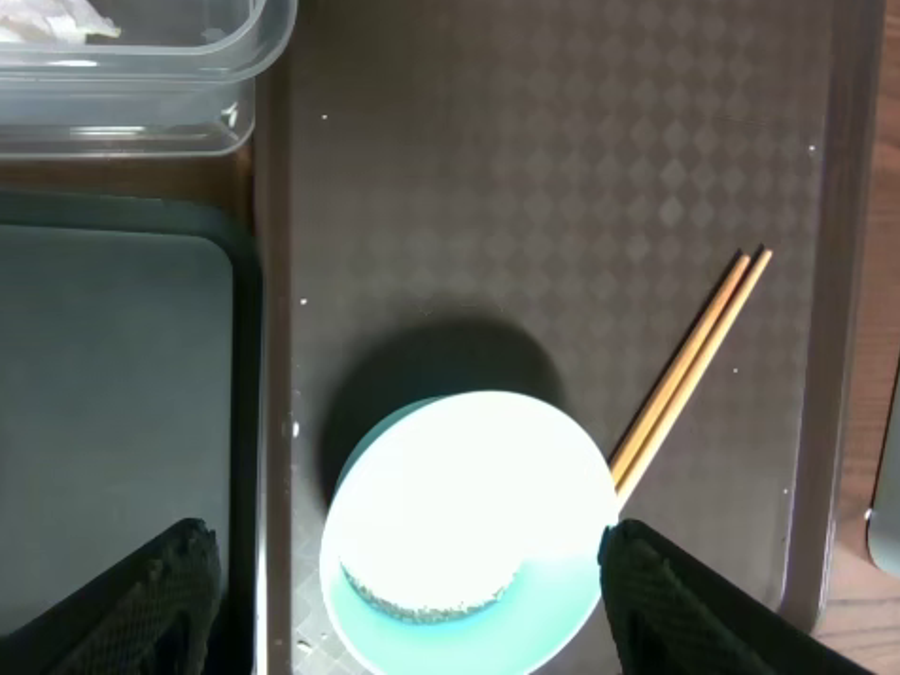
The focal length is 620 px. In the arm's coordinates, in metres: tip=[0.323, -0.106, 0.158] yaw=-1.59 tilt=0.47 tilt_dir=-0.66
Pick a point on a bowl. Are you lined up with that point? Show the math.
Bowl: at (458, 488)
Where the gripper would land: (286, 386)
Error right in the picture ≈ 0.074 m
Error up in the picture ≈ -0.048 m
Picture right, in the arm's axes = (cos(yaw), sin(yaw)) = (cos(-1.59), sin(-1.59)) = (-0.019, -1.000)
Picture up, in the arm's axes = (-sin(yaw), cos(yaw)) = (1.000, -0.019)
Move = error right × picture right + error up × picture up = 0.074 × (-0.019, -1.000) + (-0.048) × (1.000, -0.019) = (-0.049, -0.073) m
Goal = tip + move = (0.323, -0.106) + (-0.049, -0.073) = (0.274, -0.179) m
Distance to move = √((-0.049)² + (-0.073)²) = 0.088 m
Lined up (within 0.02 m)? 0.088 ≥ 0.02, so no
